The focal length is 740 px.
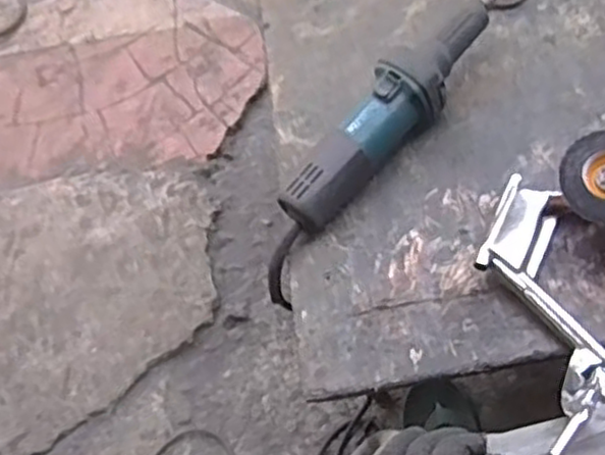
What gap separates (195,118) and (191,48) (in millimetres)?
170

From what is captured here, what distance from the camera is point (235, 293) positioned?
4.281ft

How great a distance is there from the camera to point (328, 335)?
2.584 ft

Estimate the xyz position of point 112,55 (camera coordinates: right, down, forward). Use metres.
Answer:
(-0.351, -0.321, 1.617)

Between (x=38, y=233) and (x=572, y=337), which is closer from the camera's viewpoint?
(x=572, y=337)

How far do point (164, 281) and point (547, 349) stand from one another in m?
0.755

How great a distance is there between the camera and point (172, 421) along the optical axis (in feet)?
4.019

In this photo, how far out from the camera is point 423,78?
2.777ft

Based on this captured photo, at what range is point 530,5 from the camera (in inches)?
37.85

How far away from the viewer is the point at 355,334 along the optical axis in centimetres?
78.3

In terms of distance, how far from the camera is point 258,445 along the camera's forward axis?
3.830 ft

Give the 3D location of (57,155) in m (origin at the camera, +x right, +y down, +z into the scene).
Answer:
(-0.434, -0.120, 1.521)

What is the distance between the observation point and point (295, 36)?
1.017m

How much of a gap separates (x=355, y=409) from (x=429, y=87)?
546 millimetres

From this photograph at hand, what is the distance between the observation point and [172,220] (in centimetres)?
137.0

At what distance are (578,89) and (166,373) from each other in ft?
2.578

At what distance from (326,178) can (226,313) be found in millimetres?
528

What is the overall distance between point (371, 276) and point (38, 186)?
0.860 metres

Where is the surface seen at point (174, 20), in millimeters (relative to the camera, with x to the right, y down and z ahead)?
(-236, -396, 1630)
